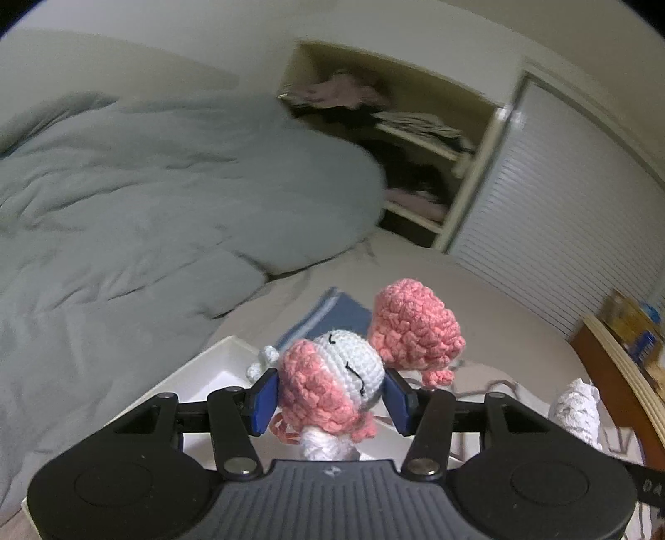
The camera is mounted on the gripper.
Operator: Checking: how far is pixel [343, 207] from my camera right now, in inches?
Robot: Roughly 31.3 in
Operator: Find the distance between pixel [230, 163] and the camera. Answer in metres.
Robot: Roughly 0.599 m
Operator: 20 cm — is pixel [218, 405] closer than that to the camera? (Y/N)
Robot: Y
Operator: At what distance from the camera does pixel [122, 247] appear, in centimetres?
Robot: Roughly 26.9 cm
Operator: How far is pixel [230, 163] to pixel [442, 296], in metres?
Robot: Roughly 0.610 m
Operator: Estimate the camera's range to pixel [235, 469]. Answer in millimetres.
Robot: Roughly 58 mm
